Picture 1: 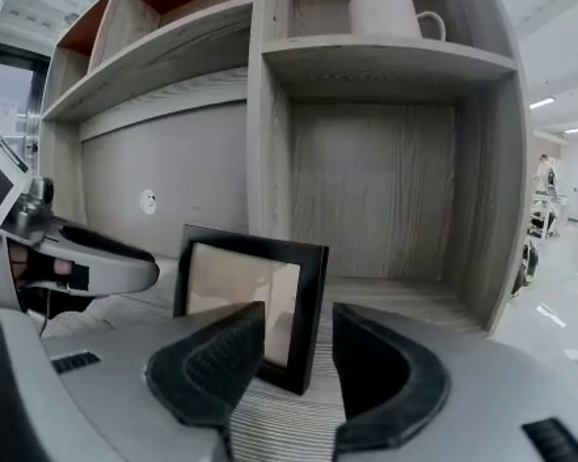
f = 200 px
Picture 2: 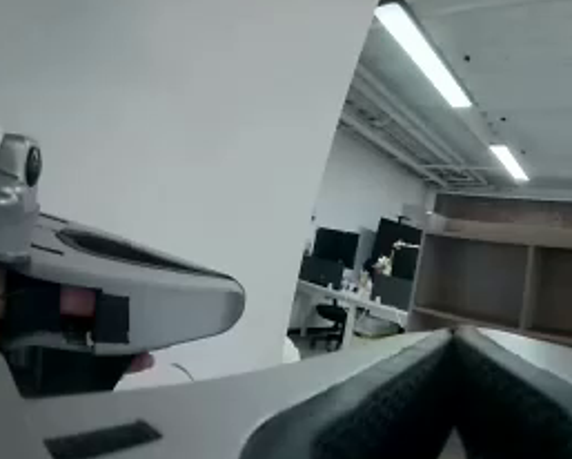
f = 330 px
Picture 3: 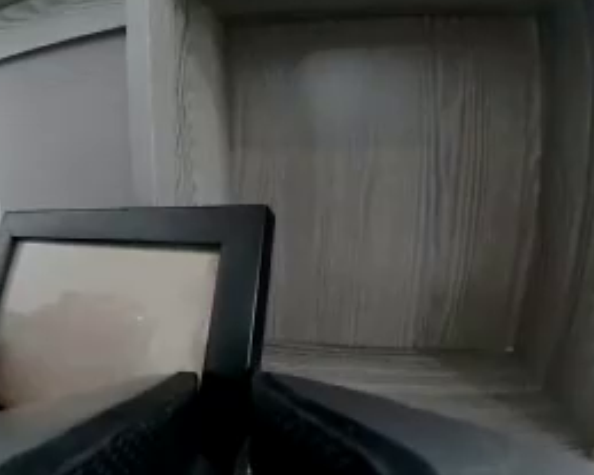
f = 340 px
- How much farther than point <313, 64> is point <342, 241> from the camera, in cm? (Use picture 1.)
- about 14.6 cm
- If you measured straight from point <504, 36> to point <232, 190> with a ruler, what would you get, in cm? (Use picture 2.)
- about 225.9 cm
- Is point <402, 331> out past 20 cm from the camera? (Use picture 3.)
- yes
